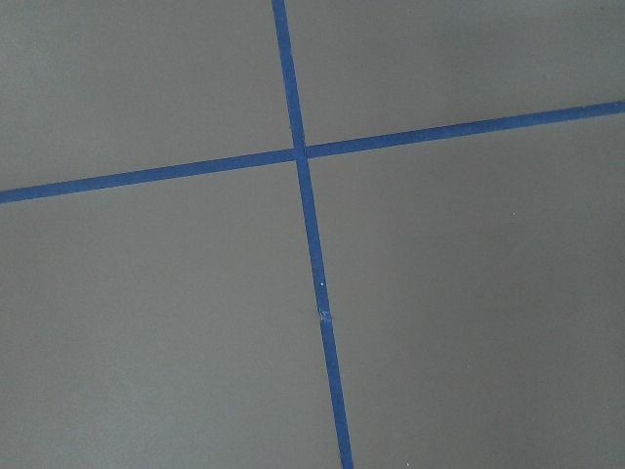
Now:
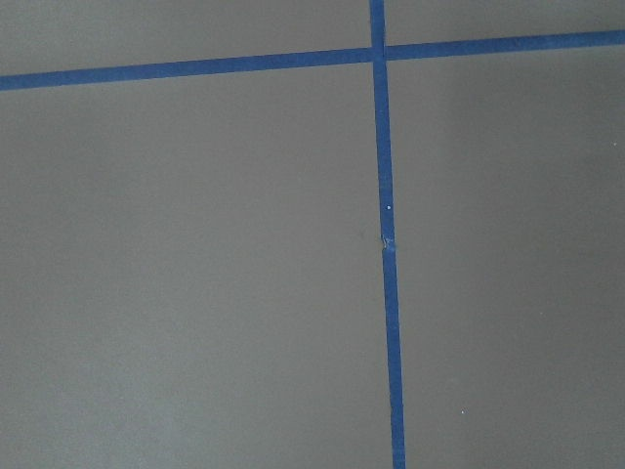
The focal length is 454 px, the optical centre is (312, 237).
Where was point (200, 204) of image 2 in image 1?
[154, 294]
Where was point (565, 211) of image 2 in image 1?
[478, 275]
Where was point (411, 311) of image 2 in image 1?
[351, 375]
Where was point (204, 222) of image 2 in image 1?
[158, 309]
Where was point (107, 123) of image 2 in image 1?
[67, 229]
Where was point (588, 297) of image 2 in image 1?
[507, 349]
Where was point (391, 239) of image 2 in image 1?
[327, 312]
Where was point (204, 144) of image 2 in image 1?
[154, 241]
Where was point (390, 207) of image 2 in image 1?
[323, 284]
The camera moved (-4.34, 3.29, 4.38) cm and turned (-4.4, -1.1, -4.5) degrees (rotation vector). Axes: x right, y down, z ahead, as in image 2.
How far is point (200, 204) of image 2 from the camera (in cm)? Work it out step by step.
Same point in image 1: (154, 294)
Lens distortion: small
Without the rotation = (154, 294) rotated by (4.4, 1.1, 4.5) degrees = (162, 247)
Disparity in y = 247 − 204 = 43 px
Pixels from centre = 247 − 237 = 10 px
Depth = (focal length × move down − pixels from centre × move ahead) ÷ disparity = (454 × 3.29 − 10 × 4.38) ÷ 43 = (1493.66 − 43.8) ÷ 43 = 1449.86 ÷ 43 = 33.7 cm
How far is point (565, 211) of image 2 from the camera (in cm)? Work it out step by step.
Same point in image 1: (478, 275)
Lens distortion: small
Without the rotation = (478, 275) rotated by (4.4, 1.1, 4.5) degrees = (485, 253)
Disparity in x = 485 − 565 = -80 px
Pixels from centre = 485 − 312 = 173 px
Depth = (focal length × move right − pixels from centre × move ahead) ÷ disparity = (454 × (-4.34) − 173 × 4.38) ÷ (-80) = (-1970.36 − 757.74) ÷ (-80) = -2728.1 ÷ (-80) = 34.1 cm
